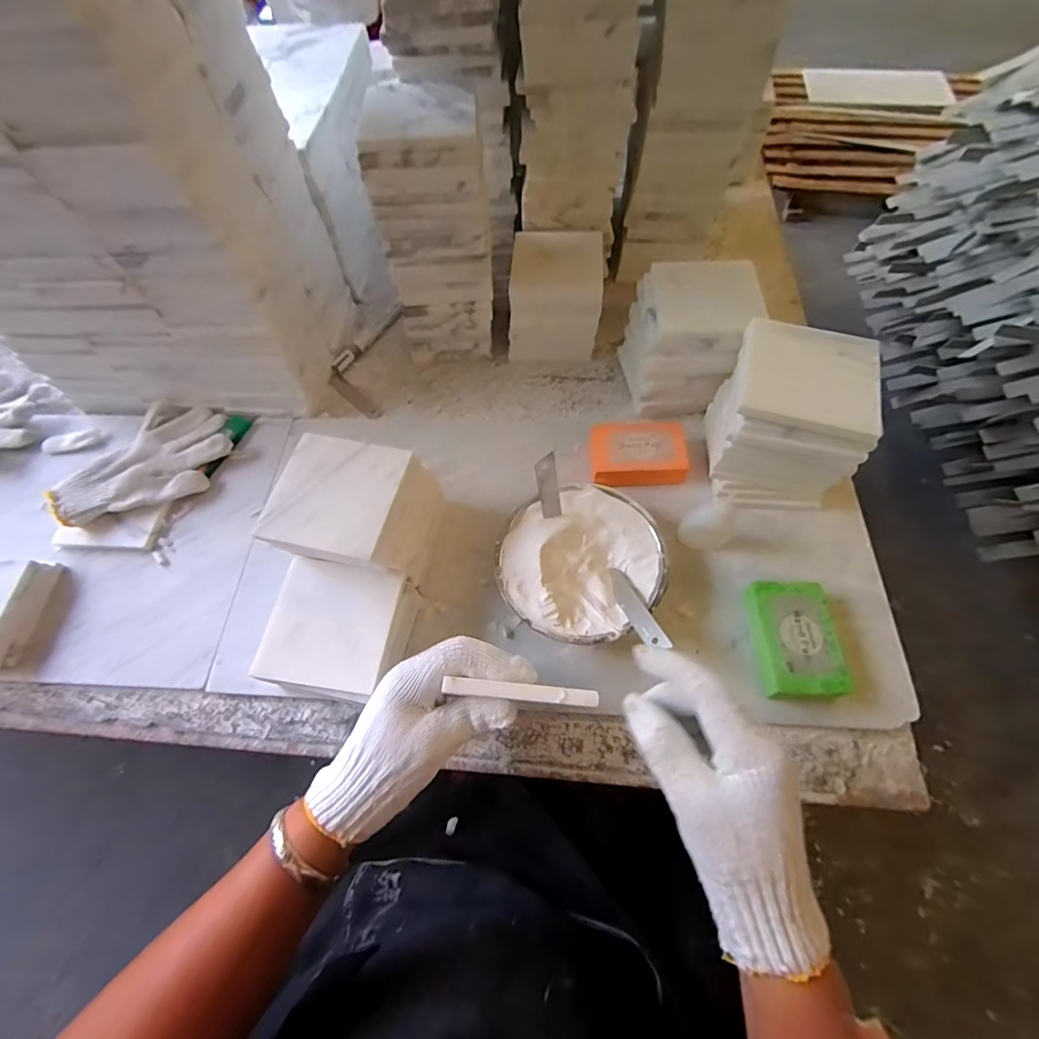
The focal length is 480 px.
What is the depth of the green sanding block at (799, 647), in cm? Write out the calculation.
Edge pixels: (799, 581), (799, 698)
Actual span across the view: about 9.9 cm
Span in pixels = 698 - 581 = 117 px
Depth = focal length * actual span / span in pixels = 480 * 9.9 / 117 = 40.6 cm
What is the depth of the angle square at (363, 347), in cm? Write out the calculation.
Edge pixels: (395, 304), (372, 419)
Actual span across the view: about 14.8 cm
Span in pixels = sqrt((395 - 372)^2 + (419 - 304)^2) = 117 px
Depth = focal length * actual span / span in pixels = 480 * 14.8 / 117 = 60.7 cm
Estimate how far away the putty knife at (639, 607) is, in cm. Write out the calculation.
Edge pixels: (609, 569), (661, 649)
Actual span across the view: about 8.1 cm
Span in pixels = sqrt((661 - 609)^2 + (649 - 569)^2) = 95 px
Depth = focal length * actual span / span in pixels = 480 * 8.1 / 95 = 40.9 cm
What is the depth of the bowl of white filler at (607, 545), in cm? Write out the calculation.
Edge pixels: (496, 566), (668, 566)
Actual span across the view: about 15.8 cm
Span in pixels = 668 - 496 = 172 px
Depth = focal length * actual span / span in pixels = 480 * 15.8 / 172 = 44.1 cm
